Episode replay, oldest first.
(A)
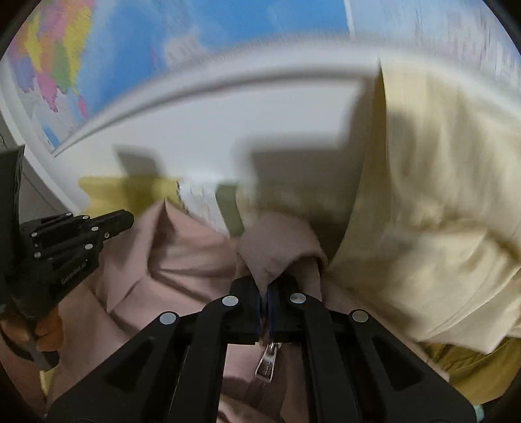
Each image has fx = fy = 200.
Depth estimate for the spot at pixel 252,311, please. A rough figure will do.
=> 0.07 m
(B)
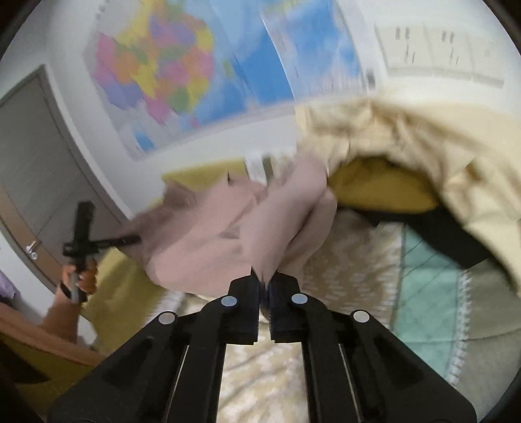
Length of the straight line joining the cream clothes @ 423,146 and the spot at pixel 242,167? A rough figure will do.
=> 0.38 m
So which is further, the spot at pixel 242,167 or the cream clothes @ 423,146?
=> the spot at pixel 242,167
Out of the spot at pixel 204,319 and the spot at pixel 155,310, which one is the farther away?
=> the spot at pixel 155,310
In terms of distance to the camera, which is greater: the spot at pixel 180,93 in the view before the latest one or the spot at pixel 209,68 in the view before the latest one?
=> the spot at pixel 180,93 in the view before the latest one
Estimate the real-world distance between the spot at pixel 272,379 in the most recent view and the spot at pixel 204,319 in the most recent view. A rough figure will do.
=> 0.15 m
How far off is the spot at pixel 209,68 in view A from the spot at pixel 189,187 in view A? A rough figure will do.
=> 0.12 m
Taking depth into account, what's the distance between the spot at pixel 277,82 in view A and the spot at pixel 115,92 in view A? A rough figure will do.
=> 0.17 m
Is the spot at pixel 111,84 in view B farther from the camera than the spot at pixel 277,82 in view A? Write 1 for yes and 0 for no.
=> 1
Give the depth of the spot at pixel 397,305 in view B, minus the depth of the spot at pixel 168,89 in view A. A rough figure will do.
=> 0.03 m
